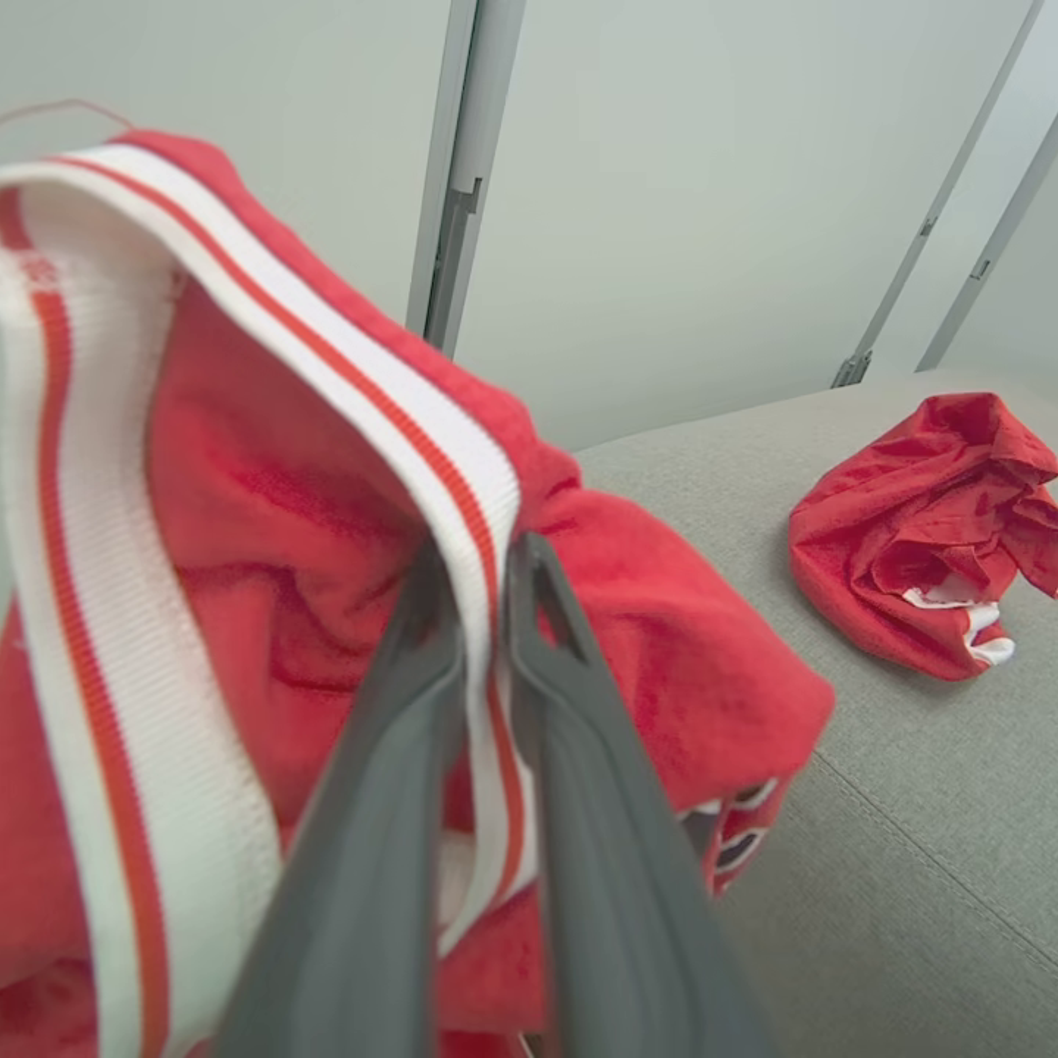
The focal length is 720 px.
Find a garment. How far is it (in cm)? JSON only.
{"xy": [925, 535], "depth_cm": 43.8}
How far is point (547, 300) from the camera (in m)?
0.86
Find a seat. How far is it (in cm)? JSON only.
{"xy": [1035, 795], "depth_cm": 38.7}
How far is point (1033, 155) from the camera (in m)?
1.19
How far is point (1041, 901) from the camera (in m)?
0.35
